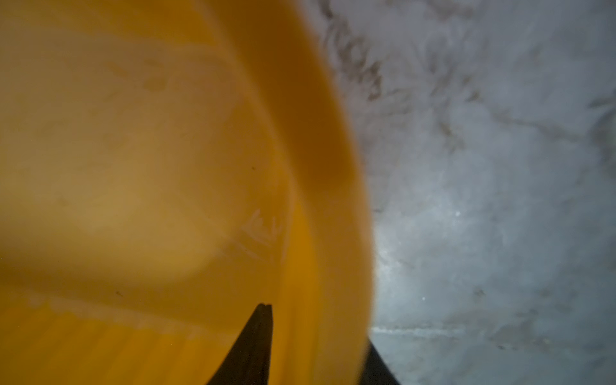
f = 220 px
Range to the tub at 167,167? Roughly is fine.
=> Approximately 9 cm.
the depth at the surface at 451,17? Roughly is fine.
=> 7 cm from the camera.
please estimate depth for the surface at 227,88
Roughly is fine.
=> Roughly 8 cm.
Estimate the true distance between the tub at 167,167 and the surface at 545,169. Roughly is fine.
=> About 14 cm apart.
